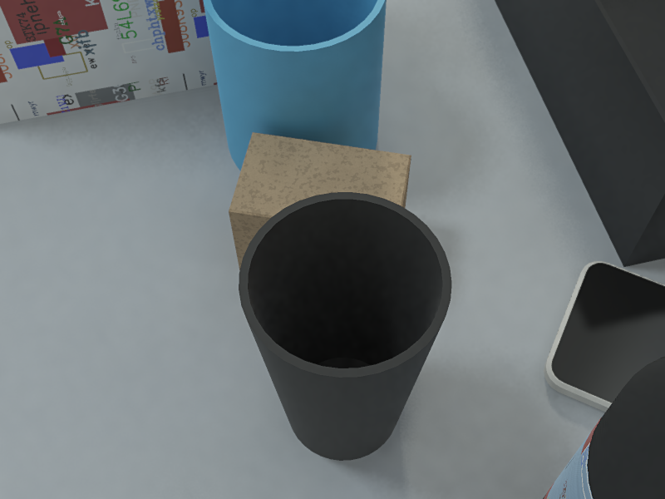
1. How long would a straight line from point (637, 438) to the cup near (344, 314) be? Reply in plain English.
0.160 m or so.
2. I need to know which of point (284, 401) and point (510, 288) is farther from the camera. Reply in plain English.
Point (510, 288) is the more distant one.
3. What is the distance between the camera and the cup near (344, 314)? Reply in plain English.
The camera is 0.358 m from the cup near (344, 314).
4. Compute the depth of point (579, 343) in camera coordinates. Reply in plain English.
Estimated at 0.384 m.
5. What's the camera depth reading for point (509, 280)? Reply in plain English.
About 0.411 m.
